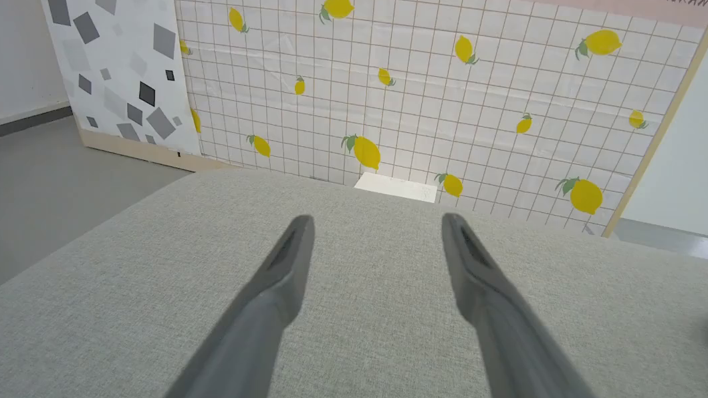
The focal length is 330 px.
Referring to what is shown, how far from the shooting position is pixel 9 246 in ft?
2.691

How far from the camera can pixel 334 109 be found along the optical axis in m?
0.907

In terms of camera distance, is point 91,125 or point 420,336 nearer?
point 420,336

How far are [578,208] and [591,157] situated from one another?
0.141 metres

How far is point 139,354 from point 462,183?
0.833 meters

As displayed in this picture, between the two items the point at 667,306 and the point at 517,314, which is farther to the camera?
the point at 667,306

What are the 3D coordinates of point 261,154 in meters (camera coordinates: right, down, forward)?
(-0.296, -0.144, 1.057)

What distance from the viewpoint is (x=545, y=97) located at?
74.3cm

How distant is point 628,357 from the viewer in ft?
0.733

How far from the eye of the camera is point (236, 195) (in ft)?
1.311

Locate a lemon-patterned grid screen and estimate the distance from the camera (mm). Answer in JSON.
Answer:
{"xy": [440, 94], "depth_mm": 808}

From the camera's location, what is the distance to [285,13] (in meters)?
0.820

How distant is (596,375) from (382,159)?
771 millimetres

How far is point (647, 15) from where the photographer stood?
2.026ft

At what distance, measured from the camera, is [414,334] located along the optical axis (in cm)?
23.4

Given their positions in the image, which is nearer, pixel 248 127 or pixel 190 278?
pixel 190 278

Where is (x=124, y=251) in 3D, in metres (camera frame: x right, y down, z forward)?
(-0.213, 0.049, 0.304)

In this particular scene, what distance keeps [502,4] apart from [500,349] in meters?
0.819
